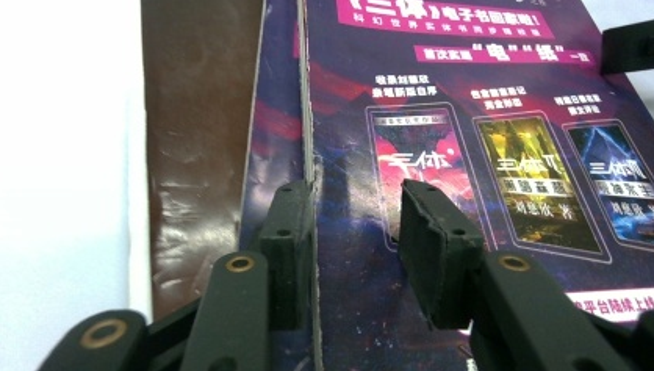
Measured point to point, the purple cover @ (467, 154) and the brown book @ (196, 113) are 11 centimetres apart.
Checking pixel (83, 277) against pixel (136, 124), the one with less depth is pixel (83, 277).
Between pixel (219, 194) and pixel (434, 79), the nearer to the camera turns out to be pixel (219, 194).
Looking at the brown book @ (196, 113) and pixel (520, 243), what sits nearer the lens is pixel (520, 243).
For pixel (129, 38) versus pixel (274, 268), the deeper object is pixel (129, 38).
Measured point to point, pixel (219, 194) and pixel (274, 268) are 6 centimetres apart.
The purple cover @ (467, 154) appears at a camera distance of 14 centimetres.
